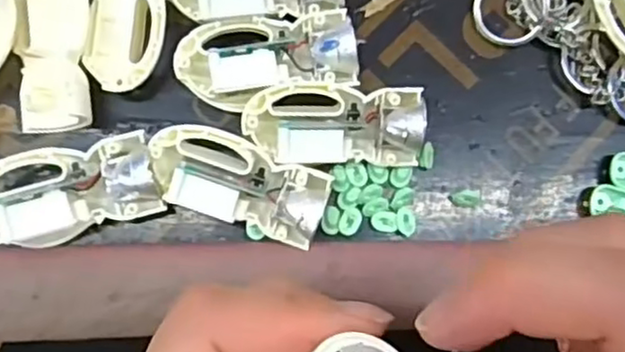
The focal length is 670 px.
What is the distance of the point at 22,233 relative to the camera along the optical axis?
0.24 meters

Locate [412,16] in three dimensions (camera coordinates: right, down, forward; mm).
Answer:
(42, -66, 274)

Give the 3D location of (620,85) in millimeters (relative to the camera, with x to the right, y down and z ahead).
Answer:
(127, -37, 270)

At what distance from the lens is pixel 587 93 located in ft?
0.88

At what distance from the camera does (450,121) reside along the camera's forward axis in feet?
0.88

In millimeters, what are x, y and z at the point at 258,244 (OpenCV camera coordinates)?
(-20, 26, 259)

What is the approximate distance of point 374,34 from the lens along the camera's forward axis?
0.894 ft

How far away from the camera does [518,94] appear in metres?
0.27

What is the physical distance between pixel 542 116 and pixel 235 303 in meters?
0.17

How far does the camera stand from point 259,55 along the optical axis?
0.25 m

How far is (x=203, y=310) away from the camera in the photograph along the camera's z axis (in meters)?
0.15

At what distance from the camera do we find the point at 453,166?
267 mm

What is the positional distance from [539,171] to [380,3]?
0.09 meters

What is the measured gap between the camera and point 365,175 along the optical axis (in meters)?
0.26
